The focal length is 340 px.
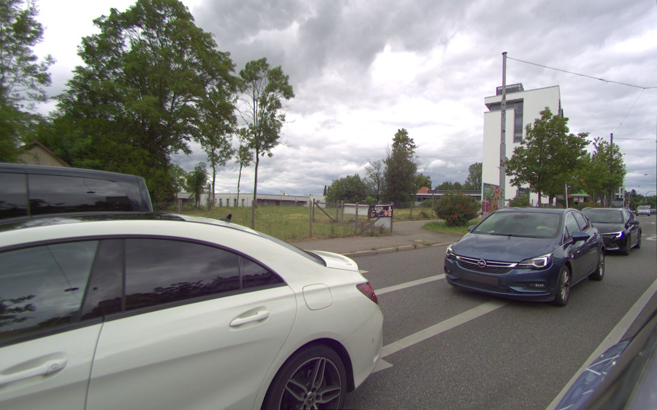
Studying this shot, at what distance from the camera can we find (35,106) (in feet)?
60.4

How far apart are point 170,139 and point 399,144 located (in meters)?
40.9

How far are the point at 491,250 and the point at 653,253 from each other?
924 cm

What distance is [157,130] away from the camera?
80.2 feet

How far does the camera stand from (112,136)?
21.3 m

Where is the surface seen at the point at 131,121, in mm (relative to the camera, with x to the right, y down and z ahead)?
(-13079, -5229, 23065)

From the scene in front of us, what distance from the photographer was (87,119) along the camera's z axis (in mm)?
21292

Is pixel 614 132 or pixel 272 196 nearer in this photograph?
pixel 614 132

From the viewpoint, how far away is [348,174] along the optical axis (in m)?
56.8

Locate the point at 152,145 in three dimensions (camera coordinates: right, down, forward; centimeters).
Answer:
(-1222, -382, 2414)

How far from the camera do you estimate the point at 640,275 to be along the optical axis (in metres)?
7.19

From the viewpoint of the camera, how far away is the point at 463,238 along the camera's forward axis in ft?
19.5

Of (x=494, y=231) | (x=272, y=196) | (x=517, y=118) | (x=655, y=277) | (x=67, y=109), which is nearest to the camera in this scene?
(x=494, y=231)

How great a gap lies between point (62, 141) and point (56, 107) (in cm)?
437

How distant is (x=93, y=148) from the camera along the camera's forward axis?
2079 cm

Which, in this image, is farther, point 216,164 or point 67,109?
point 216,164

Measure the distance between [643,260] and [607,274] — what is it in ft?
10.1

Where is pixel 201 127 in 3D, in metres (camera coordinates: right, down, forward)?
(-8.37, -4.79, 23.11)

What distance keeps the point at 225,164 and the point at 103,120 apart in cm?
1855

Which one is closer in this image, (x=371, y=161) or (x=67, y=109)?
(x=67, y=109)

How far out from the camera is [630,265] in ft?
27.1

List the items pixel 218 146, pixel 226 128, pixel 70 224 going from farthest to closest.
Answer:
pixel 218 146 → pixel 226 128 → pixel 70 224

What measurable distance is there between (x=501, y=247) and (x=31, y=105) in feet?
76.4
